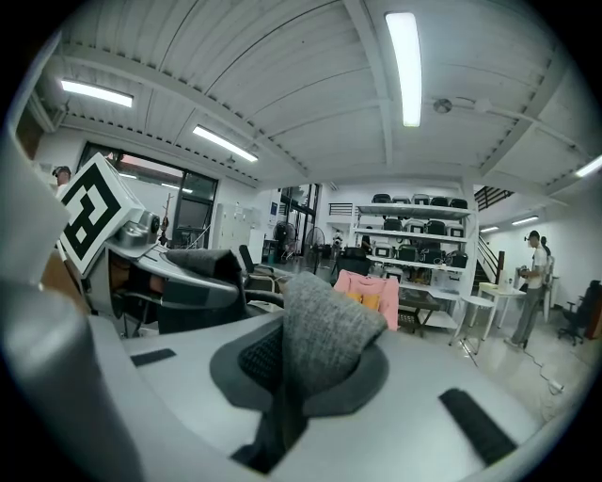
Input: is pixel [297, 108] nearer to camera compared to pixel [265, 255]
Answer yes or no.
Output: yes
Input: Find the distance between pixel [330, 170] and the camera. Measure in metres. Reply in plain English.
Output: Roughly 3.07 m from the viewpoint.
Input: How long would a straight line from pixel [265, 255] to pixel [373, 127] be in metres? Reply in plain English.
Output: Close to 4.46 m.
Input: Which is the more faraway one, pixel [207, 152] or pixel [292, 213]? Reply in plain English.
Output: The more distant is pixel [292, 213].
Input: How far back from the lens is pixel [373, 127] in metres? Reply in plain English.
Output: Depth: 1.63 m.
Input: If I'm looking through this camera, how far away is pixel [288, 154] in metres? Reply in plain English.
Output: Approximately 2.73 m.
